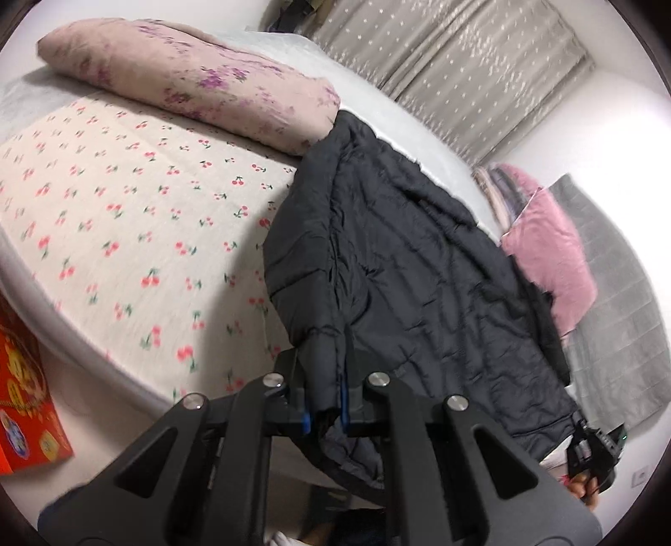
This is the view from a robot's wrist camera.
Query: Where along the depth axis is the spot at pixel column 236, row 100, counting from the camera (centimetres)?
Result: 24.8 centimeters
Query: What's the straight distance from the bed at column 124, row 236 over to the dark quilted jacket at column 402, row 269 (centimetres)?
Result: 26.7 centimeters
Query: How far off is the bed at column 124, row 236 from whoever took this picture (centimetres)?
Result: 15.5 centimeters
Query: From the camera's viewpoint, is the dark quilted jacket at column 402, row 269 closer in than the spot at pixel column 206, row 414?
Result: no
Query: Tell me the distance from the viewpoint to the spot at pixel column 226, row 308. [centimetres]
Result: 18.3 centimeters
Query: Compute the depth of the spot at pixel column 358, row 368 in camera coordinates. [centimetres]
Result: 8.5 centimeters
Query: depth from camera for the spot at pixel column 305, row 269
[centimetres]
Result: 11.8 centimeters
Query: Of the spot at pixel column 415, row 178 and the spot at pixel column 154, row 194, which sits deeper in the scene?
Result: the spot at pixel column 415, row 178
